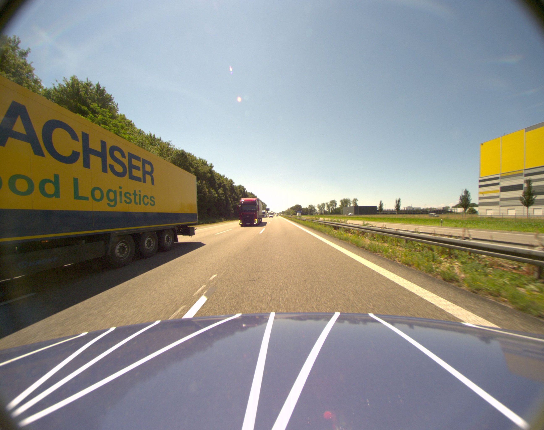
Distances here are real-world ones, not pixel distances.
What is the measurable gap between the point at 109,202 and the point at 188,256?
3501 mm

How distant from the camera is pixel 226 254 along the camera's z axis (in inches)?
324

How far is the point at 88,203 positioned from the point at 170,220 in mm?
3847

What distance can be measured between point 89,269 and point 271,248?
260 inches

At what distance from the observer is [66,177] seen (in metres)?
4.29

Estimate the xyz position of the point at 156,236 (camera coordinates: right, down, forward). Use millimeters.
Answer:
(-4745, 778, 7799)

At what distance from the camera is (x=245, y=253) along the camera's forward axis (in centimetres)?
815

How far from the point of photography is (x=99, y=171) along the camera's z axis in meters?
5.11

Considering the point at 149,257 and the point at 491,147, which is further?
the point at 491,147

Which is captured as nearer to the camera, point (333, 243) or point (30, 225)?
point (30, 225)

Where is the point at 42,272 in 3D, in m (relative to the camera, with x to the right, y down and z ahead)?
(-4.60, 1.11, 3.82)

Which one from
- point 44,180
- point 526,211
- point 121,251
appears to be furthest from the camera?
point 526,211

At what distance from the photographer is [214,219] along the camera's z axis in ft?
140

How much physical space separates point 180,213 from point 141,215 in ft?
9.23

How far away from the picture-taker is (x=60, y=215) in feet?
13.6

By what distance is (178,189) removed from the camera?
938 centimetres

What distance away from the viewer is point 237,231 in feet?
62.9

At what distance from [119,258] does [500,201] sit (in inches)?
4083

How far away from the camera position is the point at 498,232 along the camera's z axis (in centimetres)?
1804

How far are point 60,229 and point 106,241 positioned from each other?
1458 millimetres

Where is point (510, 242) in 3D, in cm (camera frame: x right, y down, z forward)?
(1347, 144, 1085)

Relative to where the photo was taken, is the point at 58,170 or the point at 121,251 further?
the point at 121,251

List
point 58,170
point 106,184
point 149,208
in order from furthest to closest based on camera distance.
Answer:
point 149,208, point 106,184, point 58,170
